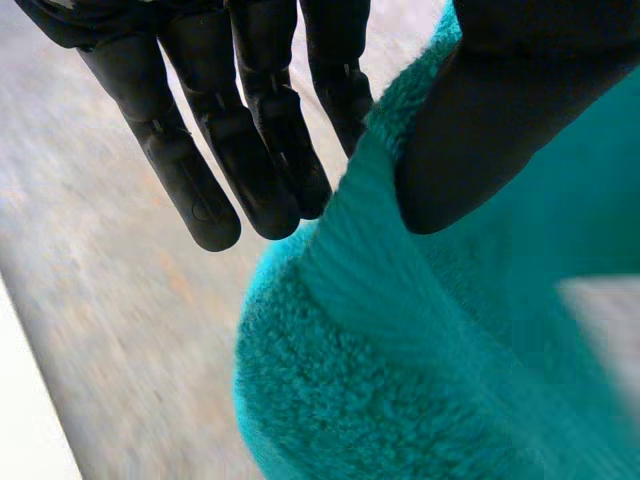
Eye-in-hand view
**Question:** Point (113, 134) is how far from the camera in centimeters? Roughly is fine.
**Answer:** About 67 centimetres.

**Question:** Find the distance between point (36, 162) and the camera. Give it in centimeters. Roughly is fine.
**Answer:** Depth: 67 centimetres.

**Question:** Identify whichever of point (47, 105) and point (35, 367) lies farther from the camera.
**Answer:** Farther: point (47, 105)

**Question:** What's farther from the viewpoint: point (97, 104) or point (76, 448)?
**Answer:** It would be point (97, 104).

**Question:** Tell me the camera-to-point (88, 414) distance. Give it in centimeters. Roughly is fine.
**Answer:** About 52 centimetres from the camera.

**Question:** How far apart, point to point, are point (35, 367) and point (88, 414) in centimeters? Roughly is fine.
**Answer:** 10 centimetres

